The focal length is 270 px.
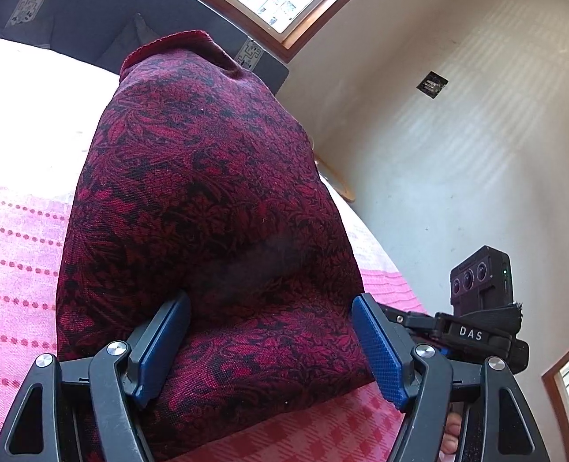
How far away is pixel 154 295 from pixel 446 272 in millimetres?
1548

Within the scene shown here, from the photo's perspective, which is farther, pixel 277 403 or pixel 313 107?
pixel 313 107

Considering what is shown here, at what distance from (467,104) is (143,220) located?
1872 millimetres

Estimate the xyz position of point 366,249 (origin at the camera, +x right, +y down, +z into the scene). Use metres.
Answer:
(0.160, 0.036, 0.516)

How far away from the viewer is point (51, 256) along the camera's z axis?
12.0 centimetres

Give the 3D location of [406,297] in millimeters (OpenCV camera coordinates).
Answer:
(234, 127, 477)

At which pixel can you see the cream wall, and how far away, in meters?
(467, 135), 1.299 meters

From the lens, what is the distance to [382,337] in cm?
8.9

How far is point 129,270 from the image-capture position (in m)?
0.098

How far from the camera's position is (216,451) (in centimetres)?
11.1

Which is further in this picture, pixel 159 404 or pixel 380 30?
pixel 380 30

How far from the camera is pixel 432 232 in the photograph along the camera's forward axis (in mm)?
1399

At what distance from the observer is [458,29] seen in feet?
4.167

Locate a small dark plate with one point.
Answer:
(432, 84)

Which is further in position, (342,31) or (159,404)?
(342,31)

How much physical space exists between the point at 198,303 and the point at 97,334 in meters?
0.049

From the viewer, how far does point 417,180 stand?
58.73 inches

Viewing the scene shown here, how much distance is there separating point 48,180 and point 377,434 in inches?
13.57

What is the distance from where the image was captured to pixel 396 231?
5.065ft
